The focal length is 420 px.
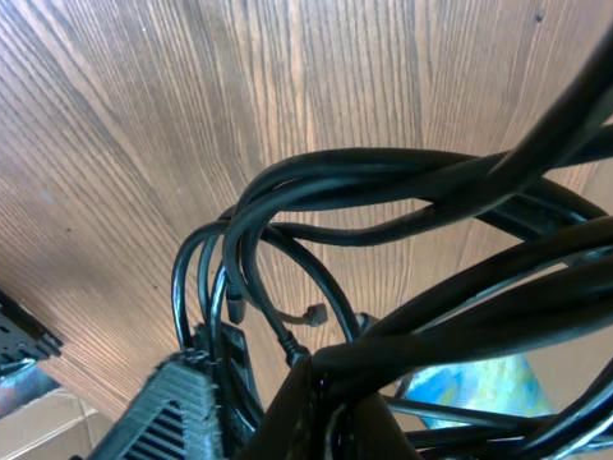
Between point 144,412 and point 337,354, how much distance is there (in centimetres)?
10.8

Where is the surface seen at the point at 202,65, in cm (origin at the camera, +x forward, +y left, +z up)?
(34.2, 8.4, 13.3)

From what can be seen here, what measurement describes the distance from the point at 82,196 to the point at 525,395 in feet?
2.950

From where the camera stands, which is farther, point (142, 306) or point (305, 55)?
point (142, 306)

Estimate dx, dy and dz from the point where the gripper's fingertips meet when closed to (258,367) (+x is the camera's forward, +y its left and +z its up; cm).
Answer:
(66.1, 9.1, -21.4)

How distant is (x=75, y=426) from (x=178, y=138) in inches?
32.97

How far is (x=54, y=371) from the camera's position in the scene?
2.081 feet

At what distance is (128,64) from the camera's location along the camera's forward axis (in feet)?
1.090

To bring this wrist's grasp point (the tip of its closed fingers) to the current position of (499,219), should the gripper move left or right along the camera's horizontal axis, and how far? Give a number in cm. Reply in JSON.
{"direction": "right", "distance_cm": 3.7}

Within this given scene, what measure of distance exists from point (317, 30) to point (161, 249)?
29.7cm

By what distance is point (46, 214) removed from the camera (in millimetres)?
424

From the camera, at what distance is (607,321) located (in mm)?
69

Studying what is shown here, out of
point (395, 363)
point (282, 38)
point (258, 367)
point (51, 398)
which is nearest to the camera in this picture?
point (395, 363)

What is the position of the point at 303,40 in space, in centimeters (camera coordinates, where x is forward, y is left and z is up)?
(34.1, 0.2, 15.6)

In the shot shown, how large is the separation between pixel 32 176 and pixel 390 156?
1.316 ft

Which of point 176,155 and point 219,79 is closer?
point 219,79

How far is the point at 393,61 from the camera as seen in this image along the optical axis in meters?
0.369

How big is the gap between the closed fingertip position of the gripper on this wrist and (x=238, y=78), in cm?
31.3

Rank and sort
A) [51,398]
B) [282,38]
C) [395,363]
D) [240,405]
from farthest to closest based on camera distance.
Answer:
1. [51,398]
2. [282,38]
3. [240,405]
4. [395,363]

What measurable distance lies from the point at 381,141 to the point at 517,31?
6.31 inches

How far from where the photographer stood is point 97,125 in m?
0.366

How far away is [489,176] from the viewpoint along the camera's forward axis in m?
0.081

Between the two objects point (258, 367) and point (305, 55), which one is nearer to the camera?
point (305, 55)

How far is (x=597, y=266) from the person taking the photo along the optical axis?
0.233 ft

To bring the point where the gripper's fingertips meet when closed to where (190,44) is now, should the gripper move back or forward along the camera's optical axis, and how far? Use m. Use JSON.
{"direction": "forward", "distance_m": 0.234}

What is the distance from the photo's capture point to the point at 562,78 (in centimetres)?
41.6

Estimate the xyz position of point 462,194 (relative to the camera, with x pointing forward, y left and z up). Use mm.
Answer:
(85, -33, 7)
